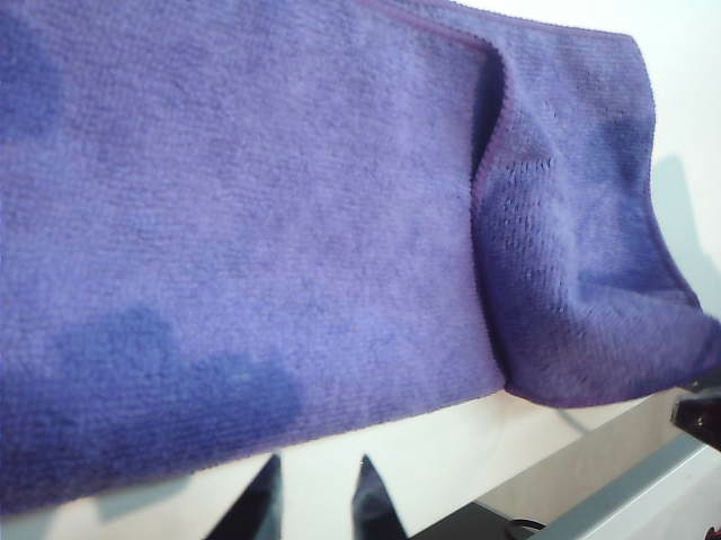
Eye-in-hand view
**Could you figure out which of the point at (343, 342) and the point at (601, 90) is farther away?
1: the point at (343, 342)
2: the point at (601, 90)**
2: the point at (601, 90)

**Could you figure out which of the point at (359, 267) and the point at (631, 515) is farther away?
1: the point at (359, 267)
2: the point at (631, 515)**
2: the point at (631, 515)

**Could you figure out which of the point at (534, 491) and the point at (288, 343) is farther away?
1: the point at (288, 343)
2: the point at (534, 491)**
2: the point at (534, 491)

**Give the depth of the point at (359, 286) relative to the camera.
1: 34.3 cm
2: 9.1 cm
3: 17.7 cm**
3: 17.7 cm

